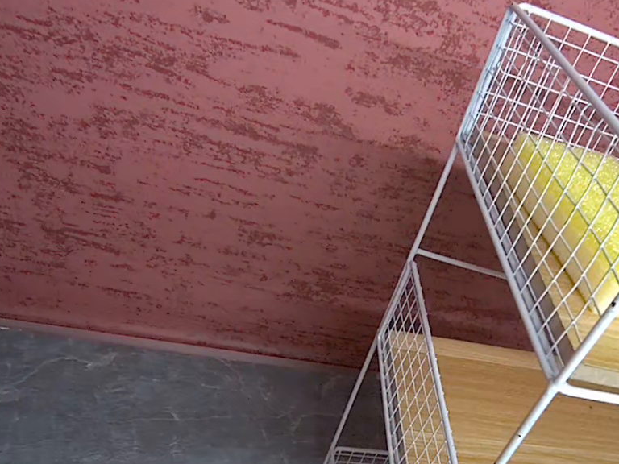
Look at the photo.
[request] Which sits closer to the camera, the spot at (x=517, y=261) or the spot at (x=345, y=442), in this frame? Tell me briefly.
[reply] The spot at (x=517, y=261) is closer to the camera.
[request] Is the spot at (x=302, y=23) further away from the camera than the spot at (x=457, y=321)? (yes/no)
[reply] No
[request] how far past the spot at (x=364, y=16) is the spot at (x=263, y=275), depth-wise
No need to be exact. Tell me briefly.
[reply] The gap is 6 inches.
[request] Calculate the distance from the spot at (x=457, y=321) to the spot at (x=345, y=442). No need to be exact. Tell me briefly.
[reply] Just about 8 inches.
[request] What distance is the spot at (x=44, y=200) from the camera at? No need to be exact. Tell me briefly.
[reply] It's roughly 24 inches from the lens.
